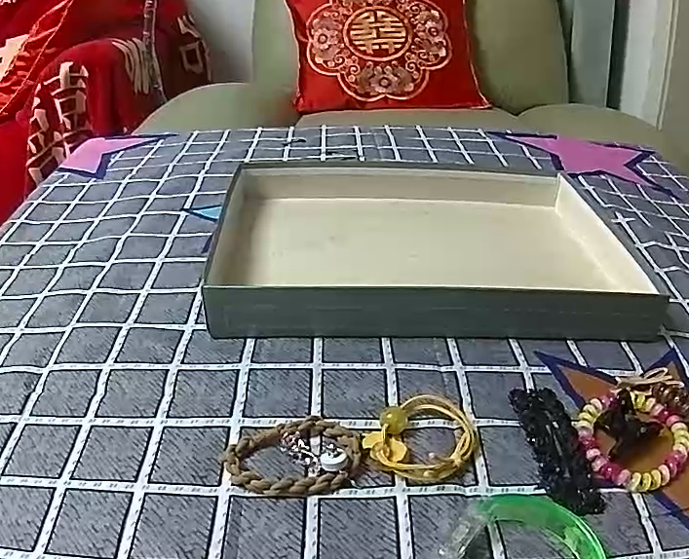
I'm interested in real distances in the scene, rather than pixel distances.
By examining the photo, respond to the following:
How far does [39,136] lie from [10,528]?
1.01 m

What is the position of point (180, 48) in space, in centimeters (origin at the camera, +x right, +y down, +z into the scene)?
(-44.7, -68.8, 161.5)

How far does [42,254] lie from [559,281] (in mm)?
399

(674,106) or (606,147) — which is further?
(674,106)

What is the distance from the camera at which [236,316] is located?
1.112 feet

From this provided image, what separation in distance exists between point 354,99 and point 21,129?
693 millimetres

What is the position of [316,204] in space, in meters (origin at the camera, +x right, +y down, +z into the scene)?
(-0.023, -0.065, 0.515)

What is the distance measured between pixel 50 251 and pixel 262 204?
18.3 centimetres

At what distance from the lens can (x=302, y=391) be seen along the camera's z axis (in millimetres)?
308

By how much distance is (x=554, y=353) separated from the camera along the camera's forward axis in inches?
13.57

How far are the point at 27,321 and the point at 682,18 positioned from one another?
146.6 cm

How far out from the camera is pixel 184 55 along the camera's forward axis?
1643 mm

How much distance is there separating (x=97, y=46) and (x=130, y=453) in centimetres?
101.9

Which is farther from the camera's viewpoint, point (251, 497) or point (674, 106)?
point (674, 106)

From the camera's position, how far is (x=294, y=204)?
0.51 m

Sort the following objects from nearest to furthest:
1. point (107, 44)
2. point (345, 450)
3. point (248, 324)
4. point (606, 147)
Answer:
point (345, 450)
point (248, 324)
point (606, 147)
point (107, 44)

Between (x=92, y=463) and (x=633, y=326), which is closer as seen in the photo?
(x=92, y=463)

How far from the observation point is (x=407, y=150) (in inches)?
25.81

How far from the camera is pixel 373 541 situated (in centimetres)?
23.0

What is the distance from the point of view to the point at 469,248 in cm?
44.9

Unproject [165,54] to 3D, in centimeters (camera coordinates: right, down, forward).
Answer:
(-45.1, -61.7, 147.6)

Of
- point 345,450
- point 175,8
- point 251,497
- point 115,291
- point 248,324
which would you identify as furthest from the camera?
point 175,8

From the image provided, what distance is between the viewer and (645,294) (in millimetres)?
343
